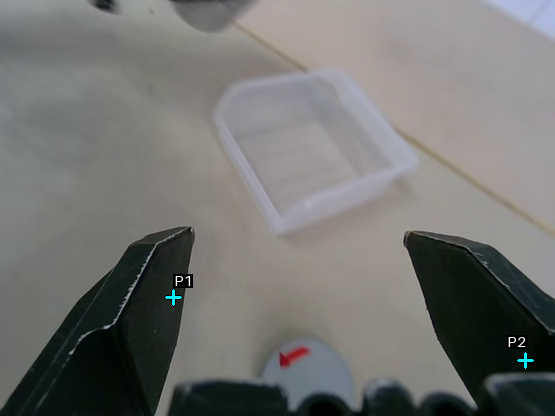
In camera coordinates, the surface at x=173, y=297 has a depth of 83 mm.
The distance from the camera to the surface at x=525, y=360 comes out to 59 mm.
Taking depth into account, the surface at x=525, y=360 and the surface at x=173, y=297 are 73 mm apart.
